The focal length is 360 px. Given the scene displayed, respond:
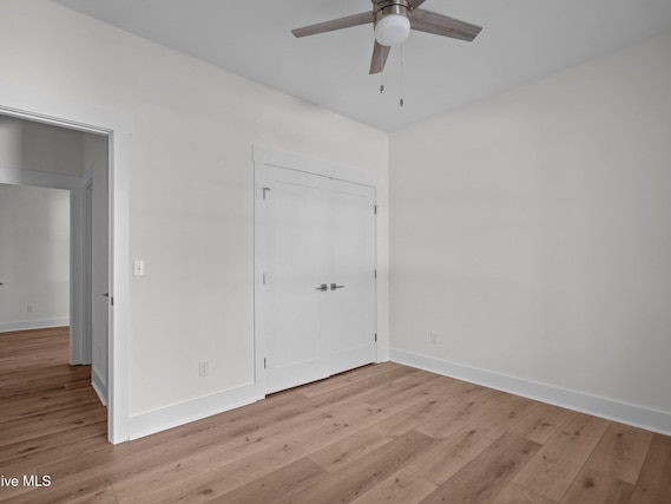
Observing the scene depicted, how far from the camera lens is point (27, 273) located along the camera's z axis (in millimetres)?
6041

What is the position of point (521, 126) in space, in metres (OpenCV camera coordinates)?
(1.68, -1.13, 3.32)

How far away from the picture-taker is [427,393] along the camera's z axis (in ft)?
10.8

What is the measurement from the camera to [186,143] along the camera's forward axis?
8.85 feet

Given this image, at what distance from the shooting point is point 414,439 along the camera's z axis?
244cm

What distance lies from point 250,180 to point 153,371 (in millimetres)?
1676

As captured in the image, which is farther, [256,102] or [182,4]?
[256,102]

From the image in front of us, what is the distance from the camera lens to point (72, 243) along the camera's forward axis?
4.14 metres

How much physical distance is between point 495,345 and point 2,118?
540 centimetres

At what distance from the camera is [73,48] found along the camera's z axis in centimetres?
219

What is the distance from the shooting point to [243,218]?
9.93 ft

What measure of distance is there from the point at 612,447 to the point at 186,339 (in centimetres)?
300

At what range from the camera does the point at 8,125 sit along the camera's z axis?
352 centimetres

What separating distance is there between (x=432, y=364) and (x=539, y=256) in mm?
1560

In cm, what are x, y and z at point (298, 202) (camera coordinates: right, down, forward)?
(-36, -48, 347)

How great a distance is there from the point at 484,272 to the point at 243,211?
2.36 meters

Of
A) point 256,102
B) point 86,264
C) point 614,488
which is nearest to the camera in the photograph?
point 614,488

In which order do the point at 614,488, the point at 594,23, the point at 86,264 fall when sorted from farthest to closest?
the point at 86,264 → the point at 594,23 → the point at 614,488

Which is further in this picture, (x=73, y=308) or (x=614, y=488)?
(x=73, y=308)

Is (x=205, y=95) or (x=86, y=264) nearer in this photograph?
(x=205, y=95)

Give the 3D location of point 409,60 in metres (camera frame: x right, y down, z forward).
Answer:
(0.58, -1.50, 2.83)

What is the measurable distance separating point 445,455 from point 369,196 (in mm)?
2724

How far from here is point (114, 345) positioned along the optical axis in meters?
2.34
